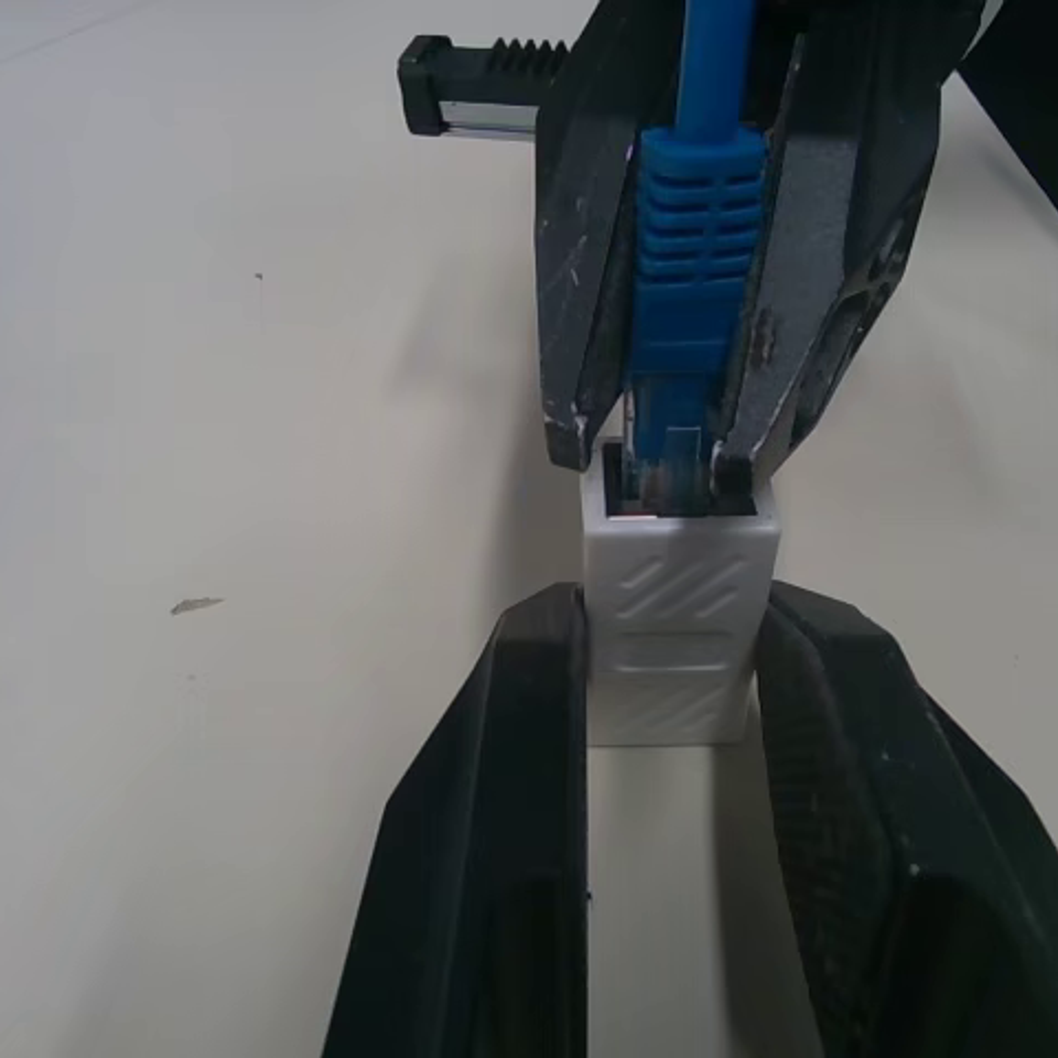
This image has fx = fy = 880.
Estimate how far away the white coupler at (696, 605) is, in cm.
8.9
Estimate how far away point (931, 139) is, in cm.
8.4
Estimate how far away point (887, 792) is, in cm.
6.2
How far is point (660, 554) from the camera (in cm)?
8.6
